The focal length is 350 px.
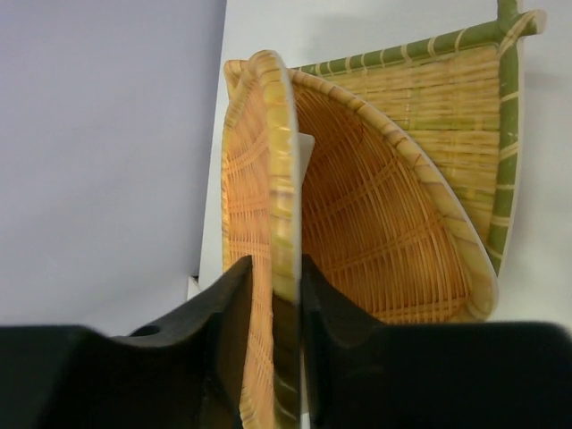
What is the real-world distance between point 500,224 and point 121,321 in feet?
2.103

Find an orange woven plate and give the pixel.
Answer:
(259,179)

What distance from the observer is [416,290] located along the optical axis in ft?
0.586

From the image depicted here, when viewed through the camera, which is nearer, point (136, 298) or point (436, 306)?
point (436, 306)

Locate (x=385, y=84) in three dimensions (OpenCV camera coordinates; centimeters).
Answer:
(5.8, -7.9, 20.8)

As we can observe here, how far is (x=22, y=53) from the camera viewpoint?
408 millimetres

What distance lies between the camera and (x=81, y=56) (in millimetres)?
437

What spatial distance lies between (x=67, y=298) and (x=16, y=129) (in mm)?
272

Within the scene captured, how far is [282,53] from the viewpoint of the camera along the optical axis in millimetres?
367

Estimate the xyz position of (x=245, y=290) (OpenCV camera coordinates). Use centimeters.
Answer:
(-1.5, 2.6, 12.5)

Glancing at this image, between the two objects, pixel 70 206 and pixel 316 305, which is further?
pixel 70 206

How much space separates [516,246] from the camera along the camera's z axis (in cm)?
19.3

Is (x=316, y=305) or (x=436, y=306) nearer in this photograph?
(x=316, y=305)

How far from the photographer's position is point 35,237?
498mm

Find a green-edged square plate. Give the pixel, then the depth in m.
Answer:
[447, 89], 0.173 m

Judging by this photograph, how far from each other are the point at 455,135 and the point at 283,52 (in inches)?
9.75

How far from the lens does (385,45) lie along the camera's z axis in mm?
258

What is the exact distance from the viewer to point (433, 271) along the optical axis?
0.168 metres

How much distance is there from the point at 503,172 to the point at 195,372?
0.153 meters
